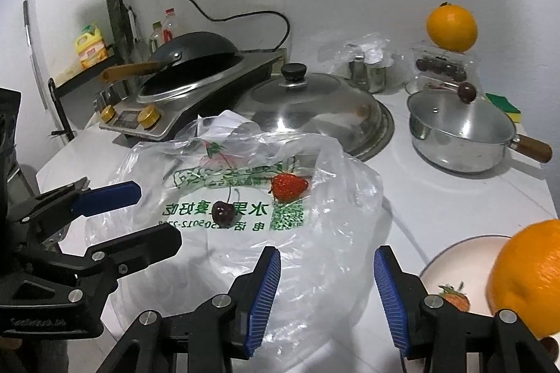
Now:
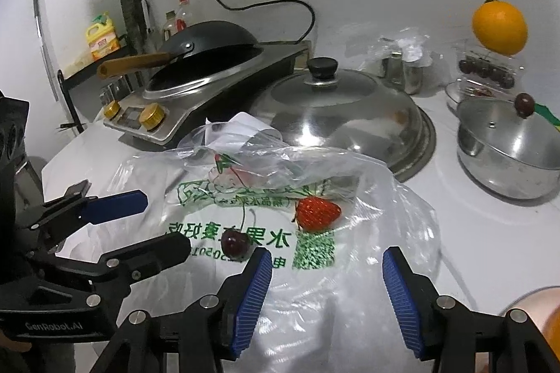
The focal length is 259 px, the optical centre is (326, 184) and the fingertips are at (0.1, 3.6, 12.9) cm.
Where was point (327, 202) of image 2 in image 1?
[297, 177]
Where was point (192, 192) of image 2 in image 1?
[186, 177]
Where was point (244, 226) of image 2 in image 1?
[230, 200]
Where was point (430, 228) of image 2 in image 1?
[374, 186]
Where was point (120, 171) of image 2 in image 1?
[127, 158]
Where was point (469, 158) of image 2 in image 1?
[419, 141]
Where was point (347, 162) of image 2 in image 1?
[311, 140]
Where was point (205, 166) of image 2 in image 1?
[196, 155]
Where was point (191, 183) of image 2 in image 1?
[185, 170]
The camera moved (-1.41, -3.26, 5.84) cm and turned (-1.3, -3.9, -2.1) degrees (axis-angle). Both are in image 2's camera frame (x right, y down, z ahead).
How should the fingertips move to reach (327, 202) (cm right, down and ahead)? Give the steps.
Same point in image 1: (297, 177)
Lens distortion: small
Corrected for the turn = (297, 177) rotated by (1.3, 3.9, 2.1) degrees = (315, 170)
Parallax in y = 170 - 202 = -32 px
Pixels from centre = 170 - 184 = -14 px
Depth = (focal length * move down - pixels from centre * move ahead) / parallax = (259 * (-3.26) - (-14) * 5.84) / (-32) = (-844.34 - (-81.76)) / (-32) = -762.58 / (-32) = 23.8 cm
Right of the camera = (x - centre x) * depth / focal length = (327 - 326) * 23.8 / 259 = 0.1 cm
Down from the camera = (y - centre y) * depth / focal length = (202 - 184) * 23.8 / 259 = 1.7 cm
Offset = (right, down, depth) - fingertips = (0.1, 1.7, 23.8) - (0.1, 3.6, 12.9) = (0.0, -1.9, 10.9) cm
Would the fingertips close on that exact spot? no
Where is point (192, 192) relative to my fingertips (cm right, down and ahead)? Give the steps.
Same point in image 1: (186, 177)
Lens distortion: too large to triangulate
Depth by eye ~ 26.9 cm
Right of the camera ~ -15.4 cm
Down from the camera ~ 0.9 cm
Offset = (right, down, depth) - fingertips = (-15.4, 0.9, 26.9) - (0.1, 3.6, 12.9) = (-15.5, -2.7, 14.0) cm
Would the fingertips close on that exact spot? no
